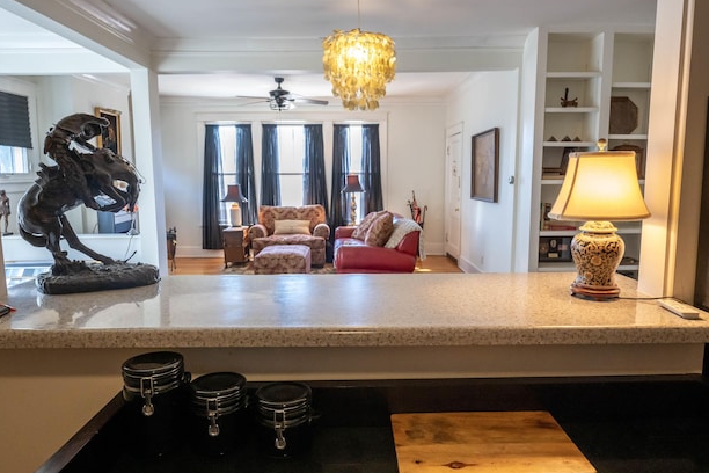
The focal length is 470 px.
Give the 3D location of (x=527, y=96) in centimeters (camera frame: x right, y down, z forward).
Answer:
(152, -122, 408)

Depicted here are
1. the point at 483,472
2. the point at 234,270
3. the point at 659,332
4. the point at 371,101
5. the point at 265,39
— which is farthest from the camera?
the point at 234,270

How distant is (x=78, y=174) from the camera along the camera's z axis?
1363mm

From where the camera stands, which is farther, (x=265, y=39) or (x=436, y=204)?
(x=436, y=204)

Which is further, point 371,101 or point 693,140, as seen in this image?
point 371,101

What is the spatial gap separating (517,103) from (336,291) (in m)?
3.51

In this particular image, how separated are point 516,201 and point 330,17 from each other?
229 centimetres

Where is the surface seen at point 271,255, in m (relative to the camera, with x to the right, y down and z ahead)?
(-0.98, 0.23, 5.53)

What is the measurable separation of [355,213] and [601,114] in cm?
437

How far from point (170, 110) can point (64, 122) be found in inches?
265

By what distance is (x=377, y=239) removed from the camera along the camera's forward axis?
16.1ft

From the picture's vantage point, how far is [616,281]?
1596mm

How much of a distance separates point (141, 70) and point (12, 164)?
2139 mm

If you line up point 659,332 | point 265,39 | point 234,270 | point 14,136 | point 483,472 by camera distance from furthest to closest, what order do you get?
1. point 234,270
2. point 14,136
3. point 265,39
4. point 659,332
5. point 483,472

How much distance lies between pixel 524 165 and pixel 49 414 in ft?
12.9

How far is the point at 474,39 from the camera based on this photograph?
13.8 ft

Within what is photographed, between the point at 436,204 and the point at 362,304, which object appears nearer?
the point at 362,304

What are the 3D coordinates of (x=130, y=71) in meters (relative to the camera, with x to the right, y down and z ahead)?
(-2.03, -1.50, 4.24)

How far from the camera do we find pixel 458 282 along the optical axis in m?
1.55

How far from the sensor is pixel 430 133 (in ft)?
25.0

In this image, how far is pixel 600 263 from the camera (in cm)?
133

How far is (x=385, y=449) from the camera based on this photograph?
103 cm

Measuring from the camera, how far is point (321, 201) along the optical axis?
767 centimetres
